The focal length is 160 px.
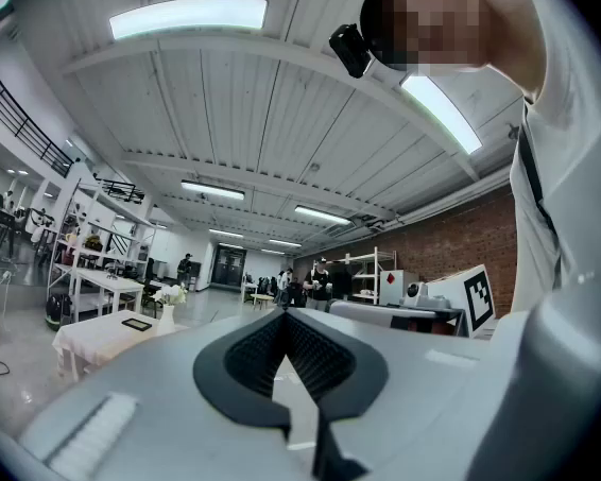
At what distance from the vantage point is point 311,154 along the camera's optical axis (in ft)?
7.043

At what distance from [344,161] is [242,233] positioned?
175.73 inches

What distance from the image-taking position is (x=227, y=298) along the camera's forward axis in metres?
5.599

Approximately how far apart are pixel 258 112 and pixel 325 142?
929 mm

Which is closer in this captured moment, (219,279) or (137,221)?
(137,221)

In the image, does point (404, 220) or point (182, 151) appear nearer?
point (182, 151)

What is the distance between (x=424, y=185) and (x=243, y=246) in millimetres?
5536

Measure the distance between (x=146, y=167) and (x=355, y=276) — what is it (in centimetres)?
548.3

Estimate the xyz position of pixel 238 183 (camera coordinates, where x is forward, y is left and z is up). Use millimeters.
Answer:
(2987, 1256, 1169)

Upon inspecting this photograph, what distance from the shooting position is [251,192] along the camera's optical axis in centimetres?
337.0

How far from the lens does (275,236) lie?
19.209ft

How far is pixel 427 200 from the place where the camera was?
2.892m

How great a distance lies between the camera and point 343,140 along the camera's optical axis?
6.035ft

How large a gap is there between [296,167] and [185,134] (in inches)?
70.70

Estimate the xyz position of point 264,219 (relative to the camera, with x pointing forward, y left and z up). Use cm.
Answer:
(469.3, 106.7, 63.9)

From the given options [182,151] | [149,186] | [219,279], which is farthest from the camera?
[219,279]

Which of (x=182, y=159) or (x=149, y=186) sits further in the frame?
(x=149, y=186)

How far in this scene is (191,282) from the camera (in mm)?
5113

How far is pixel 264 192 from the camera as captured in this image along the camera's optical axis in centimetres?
333.5

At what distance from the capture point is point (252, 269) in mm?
5859

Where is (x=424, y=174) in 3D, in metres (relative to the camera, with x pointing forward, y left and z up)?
(2.174, -2.040, 1.040)

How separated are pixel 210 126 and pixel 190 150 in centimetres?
71.3

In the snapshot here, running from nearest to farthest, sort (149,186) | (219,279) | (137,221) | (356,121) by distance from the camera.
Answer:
(356,121), (137,221), (149,186), (219,279)
